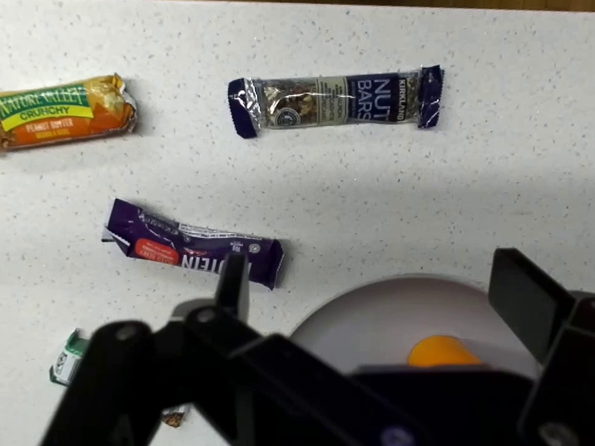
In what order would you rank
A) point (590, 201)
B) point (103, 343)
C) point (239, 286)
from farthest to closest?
point (590, 201) > point (239, 286) > point (103, 343)

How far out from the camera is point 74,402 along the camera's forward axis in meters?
0.08

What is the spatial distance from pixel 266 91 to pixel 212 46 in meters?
0.05

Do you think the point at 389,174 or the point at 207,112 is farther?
the point at 389,174

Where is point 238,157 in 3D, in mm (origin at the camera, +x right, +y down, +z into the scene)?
(-49, -54, 369)

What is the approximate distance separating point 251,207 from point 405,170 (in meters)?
0.13

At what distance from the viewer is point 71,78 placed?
0.34 meters

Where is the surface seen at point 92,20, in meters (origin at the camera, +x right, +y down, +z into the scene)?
(-0.153, -0.151, 0.331)

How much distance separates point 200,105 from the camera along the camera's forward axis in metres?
0.35

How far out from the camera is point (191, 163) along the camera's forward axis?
0.37m

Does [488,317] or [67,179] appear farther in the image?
[488,317]

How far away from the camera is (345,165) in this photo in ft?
1.23

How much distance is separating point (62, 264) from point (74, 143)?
4.25 inches

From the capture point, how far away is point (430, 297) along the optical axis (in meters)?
0.41

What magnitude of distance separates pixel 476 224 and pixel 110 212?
0.31 m

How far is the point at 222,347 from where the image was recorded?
0.10 meters

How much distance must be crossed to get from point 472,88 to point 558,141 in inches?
3.46

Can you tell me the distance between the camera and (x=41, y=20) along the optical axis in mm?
329

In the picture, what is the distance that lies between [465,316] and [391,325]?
0.07 metres

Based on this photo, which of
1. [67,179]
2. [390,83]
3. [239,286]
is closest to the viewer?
[239,286]

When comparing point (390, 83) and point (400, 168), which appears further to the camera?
point (400, 168)

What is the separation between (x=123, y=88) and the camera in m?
0.33

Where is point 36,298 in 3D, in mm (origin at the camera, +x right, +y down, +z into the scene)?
(-233, 68, 398)
